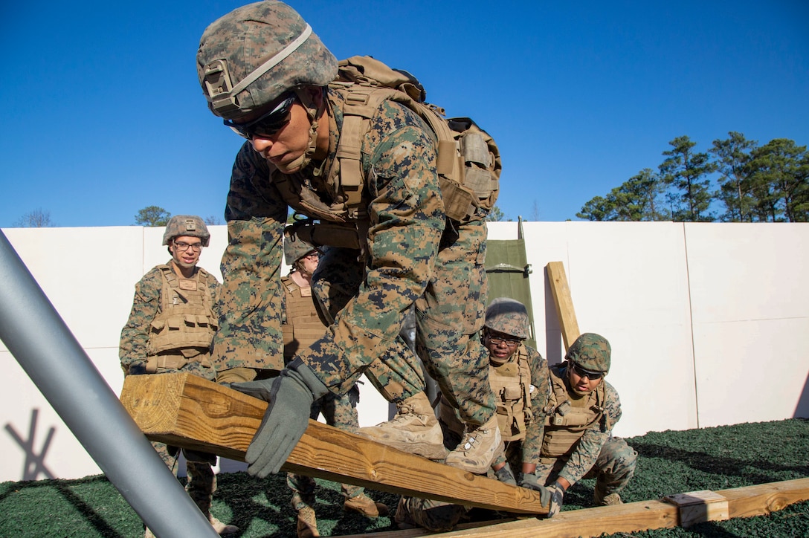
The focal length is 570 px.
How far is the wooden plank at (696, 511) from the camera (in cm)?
331.1
